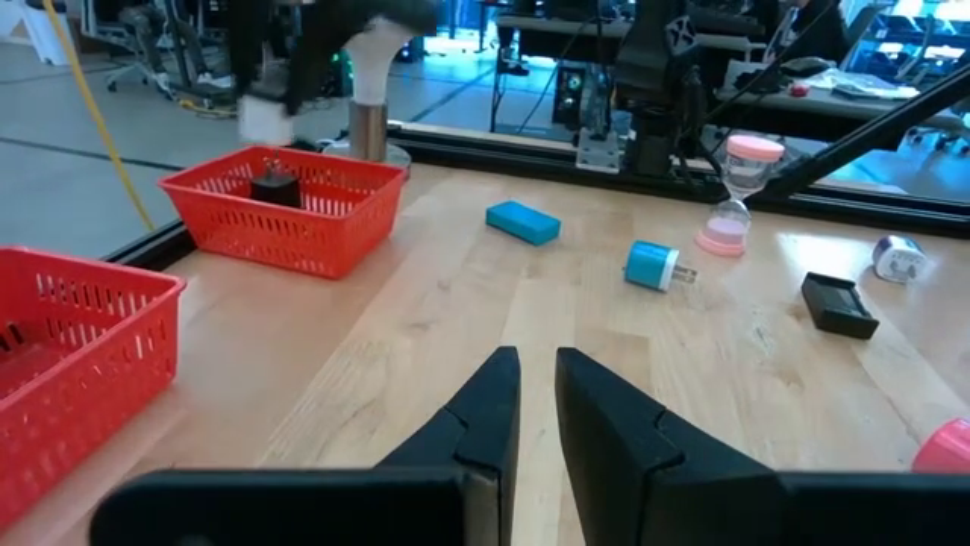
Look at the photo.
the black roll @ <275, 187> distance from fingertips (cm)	35
